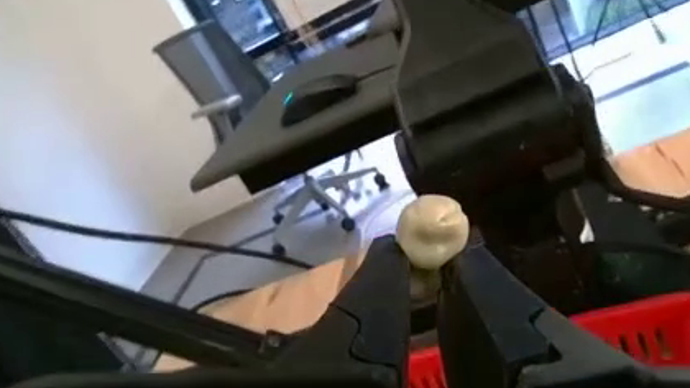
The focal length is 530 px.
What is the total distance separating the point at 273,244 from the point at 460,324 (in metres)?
2.669

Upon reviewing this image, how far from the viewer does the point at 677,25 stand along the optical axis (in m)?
2.634

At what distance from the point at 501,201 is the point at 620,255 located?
8.0 cm

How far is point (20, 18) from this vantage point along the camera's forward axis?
9.253ft

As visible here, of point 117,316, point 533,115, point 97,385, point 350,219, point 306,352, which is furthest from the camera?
point 350,219

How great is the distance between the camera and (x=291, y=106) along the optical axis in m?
0.757

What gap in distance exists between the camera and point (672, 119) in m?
1.954

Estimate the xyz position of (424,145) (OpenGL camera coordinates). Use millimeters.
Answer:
(35, 21, -229)

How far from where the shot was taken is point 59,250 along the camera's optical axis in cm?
264.7

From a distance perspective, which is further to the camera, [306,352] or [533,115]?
[533,115]

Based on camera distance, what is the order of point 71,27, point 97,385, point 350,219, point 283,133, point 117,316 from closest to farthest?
point 97,385 < point 117,316 < point 283,133 < point 350,219 < point 71,27

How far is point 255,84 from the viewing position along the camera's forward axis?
277.2cm

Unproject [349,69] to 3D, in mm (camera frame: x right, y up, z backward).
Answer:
(9, 201, -852)

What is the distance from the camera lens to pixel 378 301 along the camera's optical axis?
3.02 inches

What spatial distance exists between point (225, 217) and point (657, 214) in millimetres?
3265

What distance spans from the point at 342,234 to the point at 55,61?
1.894m

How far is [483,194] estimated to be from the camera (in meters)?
0.237

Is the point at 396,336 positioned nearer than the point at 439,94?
Yes

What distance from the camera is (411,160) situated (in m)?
0.234

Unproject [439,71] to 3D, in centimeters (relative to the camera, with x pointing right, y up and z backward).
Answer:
(4.2, 5.4, -23.1)

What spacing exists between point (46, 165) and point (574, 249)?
2.939m

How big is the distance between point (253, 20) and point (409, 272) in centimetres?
332.7

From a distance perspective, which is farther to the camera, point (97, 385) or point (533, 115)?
point (533, 115)
